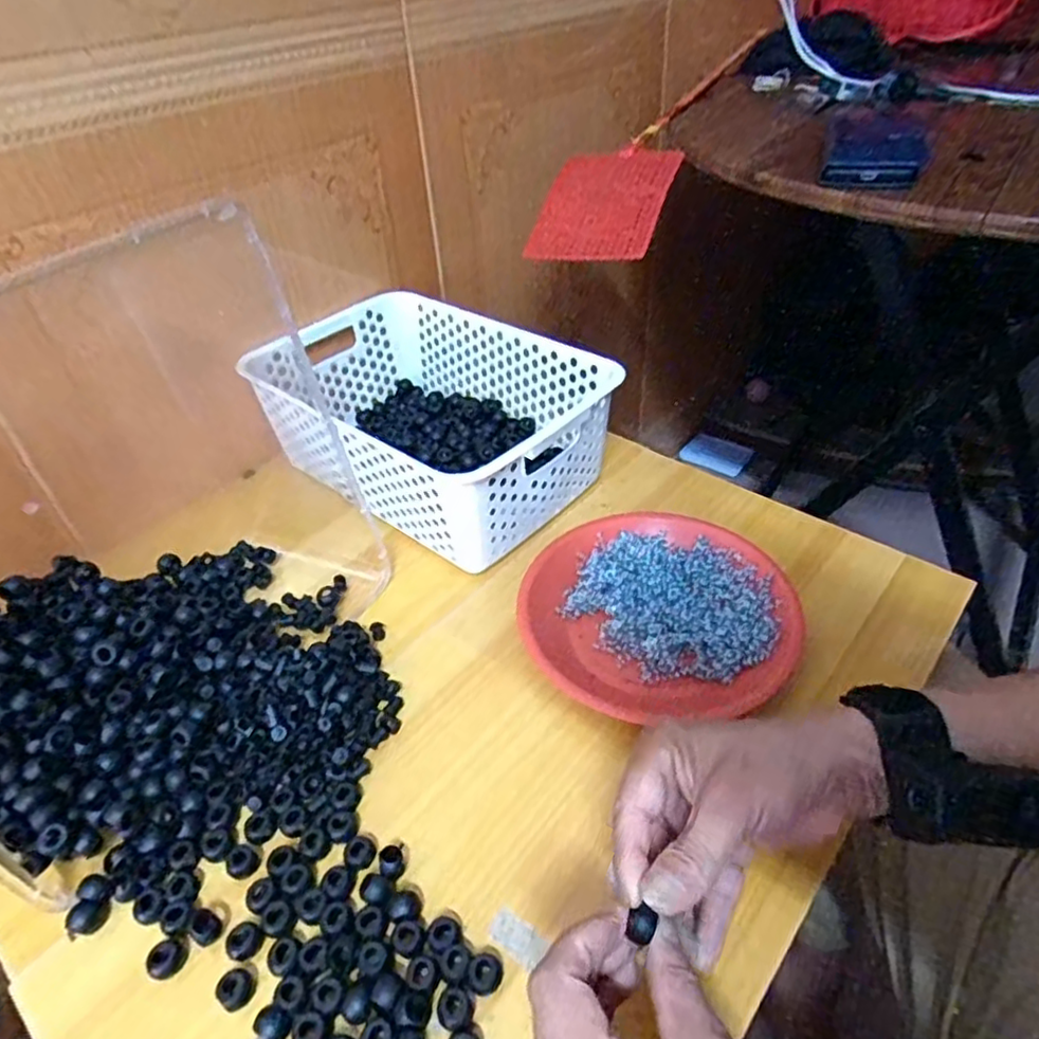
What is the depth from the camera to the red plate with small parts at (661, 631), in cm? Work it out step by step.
Edge pixels: (516, 619), (804, 619)
Real span across the view: about 21.0 cm
Span in pixels = 804 - 516 = 288 px
Focal length: about 690 px
Depth = focal length * real span / span in pixels = 690 * 21.0 / 288 = 50.3 cm
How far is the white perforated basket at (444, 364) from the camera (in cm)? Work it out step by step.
Edge pixels: (236, 364), (593, 484)
Real span across the view: about 34.6 cm
Span in pixels = sqrt((593 - 236)^2 + (484 - 364)^2) = 377 px
Depth = focal length * real span / span in pixels = 690 * 34.6 / 377 = 63.3 cm
